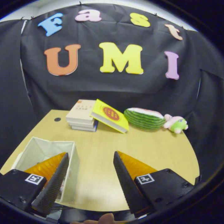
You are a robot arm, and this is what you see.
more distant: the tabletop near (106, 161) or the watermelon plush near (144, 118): The watermelon plush
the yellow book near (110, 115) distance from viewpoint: 0.646 m
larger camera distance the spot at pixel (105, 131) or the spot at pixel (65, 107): The spot at pixel (65, 107)
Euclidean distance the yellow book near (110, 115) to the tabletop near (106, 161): 0.321 m
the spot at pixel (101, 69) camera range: 0.767 m
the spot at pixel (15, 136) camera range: 0.631 m
